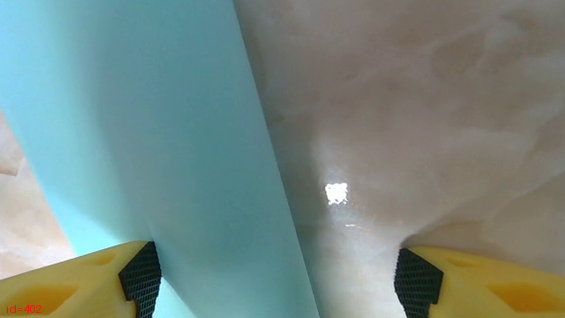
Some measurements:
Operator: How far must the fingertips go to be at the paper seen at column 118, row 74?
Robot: 5.9 cm
